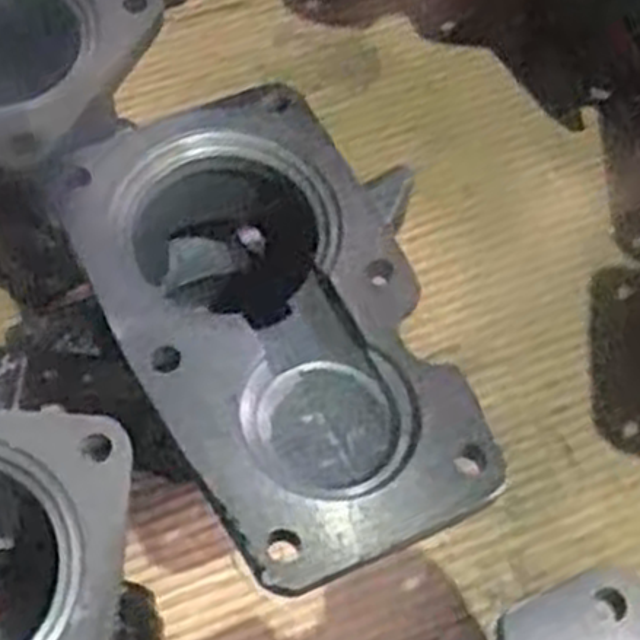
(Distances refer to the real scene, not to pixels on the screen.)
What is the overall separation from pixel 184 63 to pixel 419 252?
170 millimetres

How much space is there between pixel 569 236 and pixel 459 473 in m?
0.235

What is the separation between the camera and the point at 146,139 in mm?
444

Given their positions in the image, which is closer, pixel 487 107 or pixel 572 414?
pixel 572 414

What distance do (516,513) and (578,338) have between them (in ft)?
0.316

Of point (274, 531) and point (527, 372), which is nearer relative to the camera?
point (274, 531)

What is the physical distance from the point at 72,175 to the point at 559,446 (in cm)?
25.2

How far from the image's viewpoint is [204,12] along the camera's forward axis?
2.102 ft

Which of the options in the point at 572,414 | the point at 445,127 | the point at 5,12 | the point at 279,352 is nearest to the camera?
the point at 279,352

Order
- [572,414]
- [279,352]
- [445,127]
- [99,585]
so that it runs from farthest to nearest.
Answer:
[445,127] > [572,414] > [279,352] > [99,585]

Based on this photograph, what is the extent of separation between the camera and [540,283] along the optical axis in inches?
22.87

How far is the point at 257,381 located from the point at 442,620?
0.506ft

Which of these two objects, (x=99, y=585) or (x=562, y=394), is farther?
(x=562, y=394)

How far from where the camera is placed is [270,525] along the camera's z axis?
38.0cm

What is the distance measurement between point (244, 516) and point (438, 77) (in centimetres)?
33.2

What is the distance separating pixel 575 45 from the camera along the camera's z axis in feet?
2.059

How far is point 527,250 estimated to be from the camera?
0.590 metres

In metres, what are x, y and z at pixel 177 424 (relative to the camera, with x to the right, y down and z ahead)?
(-0.049, 0.035, 0.393)

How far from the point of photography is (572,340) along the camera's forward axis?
1.854ft

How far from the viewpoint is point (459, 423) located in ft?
1.318

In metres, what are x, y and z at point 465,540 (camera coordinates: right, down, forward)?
(0.062, 0.094, 0.513)

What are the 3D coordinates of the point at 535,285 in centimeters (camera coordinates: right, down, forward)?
(10.6, -1.8, 58.1)

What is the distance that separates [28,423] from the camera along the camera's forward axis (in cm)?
38.9
